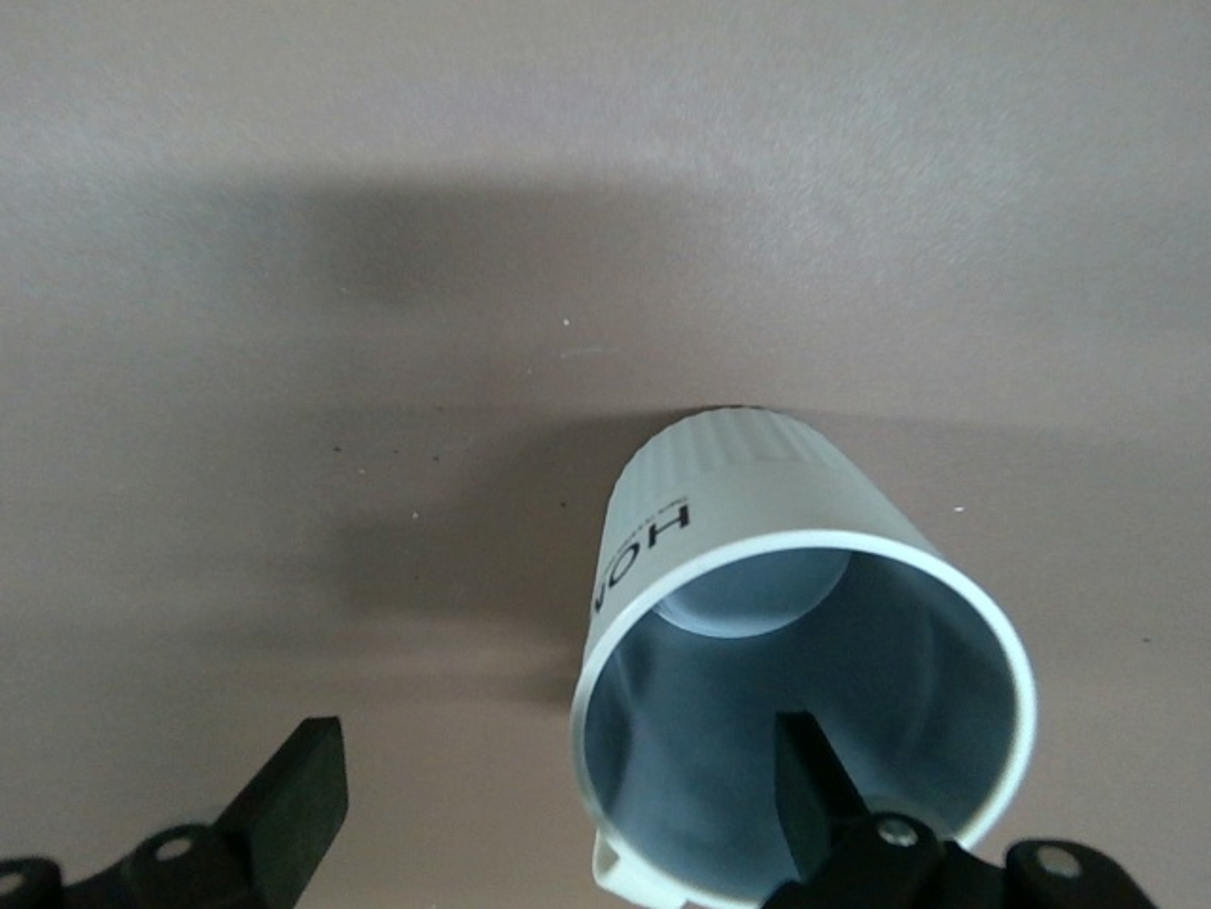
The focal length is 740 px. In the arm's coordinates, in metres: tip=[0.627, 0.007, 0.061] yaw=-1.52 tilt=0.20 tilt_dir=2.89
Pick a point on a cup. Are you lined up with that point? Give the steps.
Cup: pixel (767, 588)
Where the gripper would land: (584, 592)
Gap right in the image ~ 0.054 m
Gap up in the image ~ 0.003 m
Image right, in the arm's axes = (cos(yaw), sin(yaw)) = (cos(-1.52), sin(-1.52)) = (0.051, -0.999)
Image up, in the arm's axes = (-sin(yaw), cos(yaw)) = (0.999, 0.051)
Move = gap right * image right + gap up * image up = 0.054 * (0.051, -0.999) + 0.003 * (0.999, 0.051) = (0.006, -0.054) m
New position = tip + move = (0.627, 0.007) + (0.006, -0.054) = (0.633, -0.047) m
Distance to move = sqrt(0.006**2 + (-0.054)**2) = 0.054 m
Lined up (within 0.02 m)? 0.054 >= 0.02, so no
